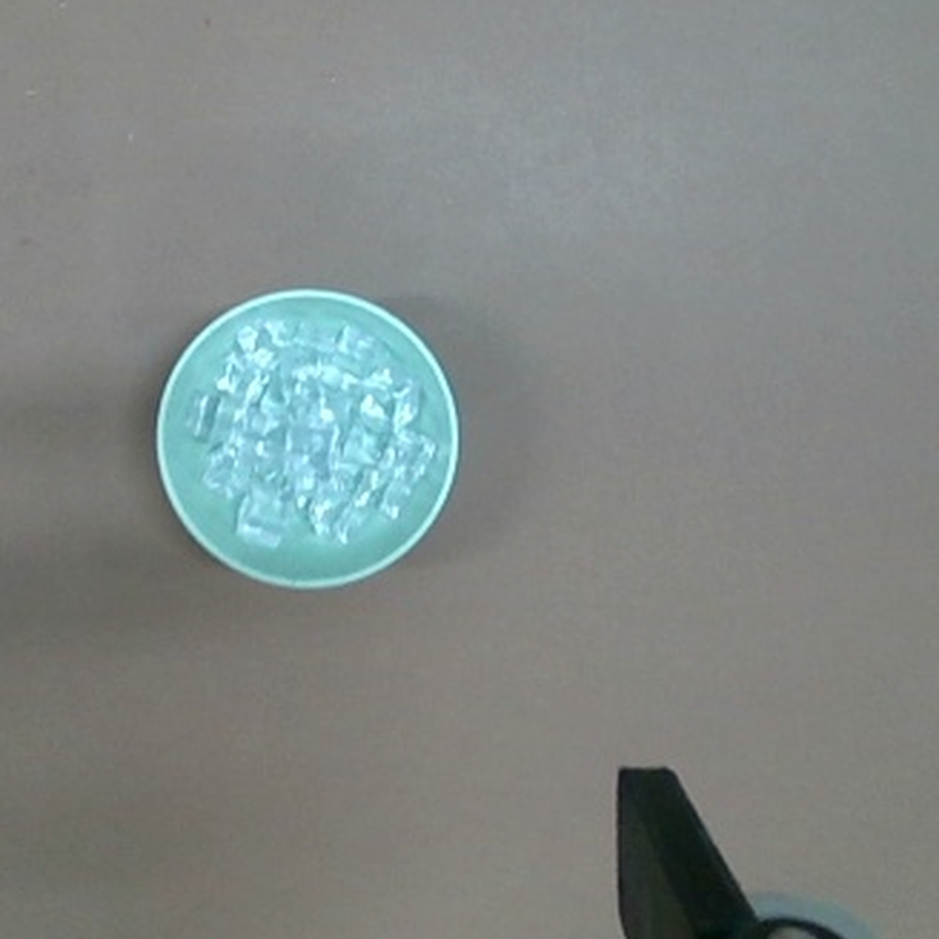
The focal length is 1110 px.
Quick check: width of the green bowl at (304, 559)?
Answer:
13.5cm
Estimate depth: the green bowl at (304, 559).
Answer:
52.3cm
